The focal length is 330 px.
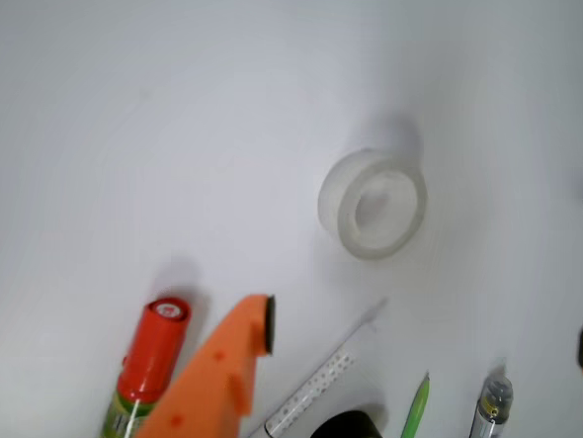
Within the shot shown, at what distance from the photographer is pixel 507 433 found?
1.006 feet

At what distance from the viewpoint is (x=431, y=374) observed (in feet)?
0.744

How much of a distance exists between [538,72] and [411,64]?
0.086 m

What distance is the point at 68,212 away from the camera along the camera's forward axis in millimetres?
114

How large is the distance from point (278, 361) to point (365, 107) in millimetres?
129

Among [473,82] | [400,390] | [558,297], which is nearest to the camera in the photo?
[473,82]

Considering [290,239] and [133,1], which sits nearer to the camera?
[133,1]

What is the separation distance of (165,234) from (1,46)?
0.071 metres

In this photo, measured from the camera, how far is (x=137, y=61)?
10.8cm

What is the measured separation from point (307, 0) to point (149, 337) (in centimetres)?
13.2

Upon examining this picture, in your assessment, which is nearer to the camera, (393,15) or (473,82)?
(393,15)

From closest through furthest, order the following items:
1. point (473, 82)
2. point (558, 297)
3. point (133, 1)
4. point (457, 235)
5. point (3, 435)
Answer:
1. point (133, 1)
2. point (3, 435)
3. point (473, 82)
4. point (457, 235)
5. point (558, 297)

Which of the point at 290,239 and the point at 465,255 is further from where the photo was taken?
the point at 465,255

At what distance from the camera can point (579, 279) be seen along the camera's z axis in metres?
0.256

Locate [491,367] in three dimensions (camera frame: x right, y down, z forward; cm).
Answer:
(15.5, 11.5, 25.3)

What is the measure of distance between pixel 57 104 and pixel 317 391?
166 millimetres

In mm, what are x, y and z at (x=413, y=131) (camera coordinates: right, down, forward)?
(57, -41, 156)

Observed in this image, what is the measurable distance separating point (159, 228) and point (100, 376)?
66 mm

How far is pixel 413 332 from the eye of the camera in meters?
0.203

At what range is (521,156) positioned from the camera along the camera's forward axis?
0.188 m

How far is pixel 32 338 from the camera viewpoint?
12.3cm

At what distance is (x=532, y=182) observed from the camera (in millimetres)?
198

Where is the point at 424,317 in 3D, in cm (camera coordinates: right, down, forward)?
(8.1, 6.0, 20.2)
